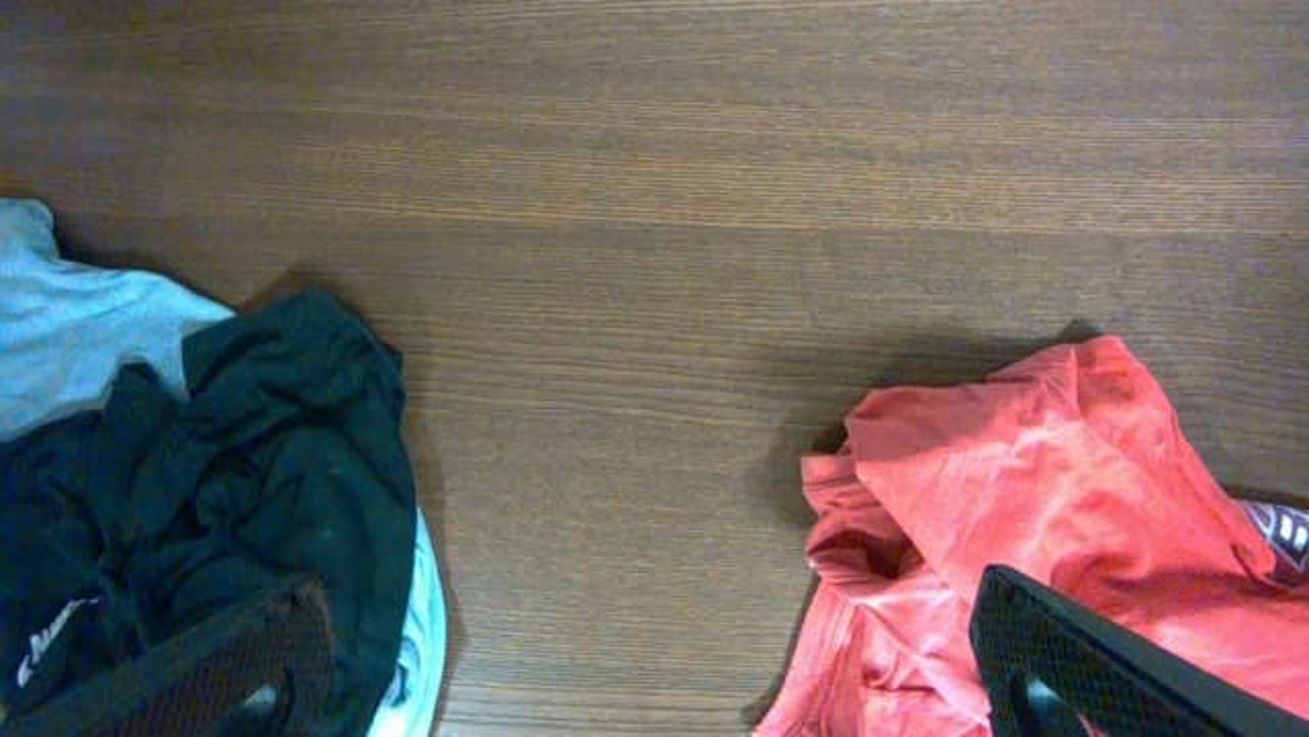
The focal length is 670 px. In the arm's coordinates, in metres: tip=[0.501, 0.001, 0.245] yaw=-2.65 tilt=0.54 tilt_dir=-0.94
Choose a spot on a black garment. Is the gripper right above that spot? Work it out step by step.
Black garment: pixel (174, 502)
Spot straight below the gripper: (693, 473)
Offset right in the picture ≈ -0.252 m
Offset up in the picture ≈ -0.017 m
Picture right, in the arm's axes = (cos(yaw), sin(yaw)) = (cos(-2.65), sin(-2.65)) = (-0.882, -0.472)
Picture up, in the arm's axes = (-sin(yaw), cos(yaw)) = (0.472, -0.882)
Move = offset right × picture right + offset up × picture up = -0.252 × (-0.882, -0.472) + (-0.017) × (0.472, -0.882) = (0.214, 0.134) m
Goal = tip + move = (0.501, 0.001) + (0.214, 0.134) = (0.715, 0.135) m
Length of the move = √(0.214² + 0.134²) = 0.252 m
Lined up (within 0.02 m)? 0.252 ≥ 0.02, so no
